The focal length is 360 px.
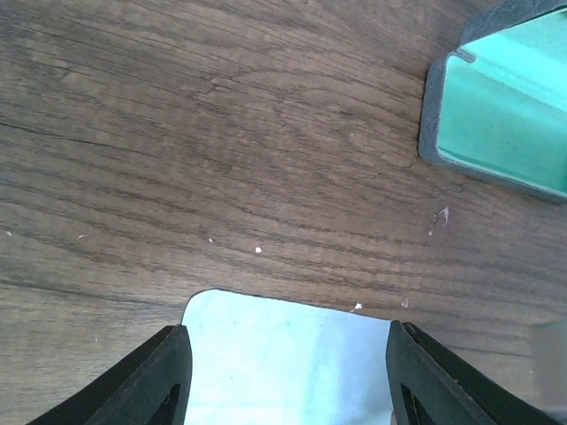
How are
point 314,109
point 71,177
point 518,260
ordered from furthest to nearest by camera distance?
point 518,260, point 314,109, point 71,177

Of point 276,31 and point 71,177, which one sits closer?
point 71,177

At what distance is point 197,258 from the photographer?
16.9 cm

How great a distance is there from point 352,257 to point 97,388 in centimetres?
15.7

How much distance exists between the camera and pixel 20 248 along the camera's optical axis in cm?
14.2

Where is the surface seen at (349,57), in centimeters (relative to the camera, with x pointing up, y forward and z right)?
(8.8, 20.1, 3.8)

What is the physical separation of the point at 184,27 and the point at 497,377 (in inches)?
11.52

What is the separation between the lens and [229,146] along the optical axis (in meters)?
0.175

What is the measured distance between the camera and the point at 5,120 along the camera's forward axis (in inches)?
5.55

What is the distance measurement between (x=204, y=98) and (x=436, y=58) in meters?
0.153

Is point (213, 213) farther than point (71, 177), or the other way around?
point (213, 213)

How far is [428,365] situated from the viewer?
2.69 inches

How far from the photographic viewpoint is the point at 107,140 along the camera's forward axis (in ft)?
0.507

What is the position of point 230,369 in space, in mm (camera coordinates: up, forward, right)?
(-77, 174, -26)

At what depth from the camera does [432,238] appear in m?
0.223

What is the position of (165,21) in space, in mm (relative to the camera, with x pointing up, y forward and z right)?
(88, 164, -54)

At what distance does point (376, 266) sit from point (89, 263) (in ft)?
0.485

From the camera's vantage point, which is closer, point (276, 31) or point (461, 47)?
point (276, 31)

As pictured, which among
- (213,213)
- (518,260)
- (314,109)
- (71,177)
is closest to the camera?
(71,177)

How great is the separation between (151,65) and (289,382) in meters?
0.170

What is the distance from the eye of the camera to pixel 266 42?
182mm

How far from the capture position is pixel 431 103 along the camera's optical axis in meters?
0.211

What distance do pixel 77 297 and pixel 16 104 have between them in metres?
0.082
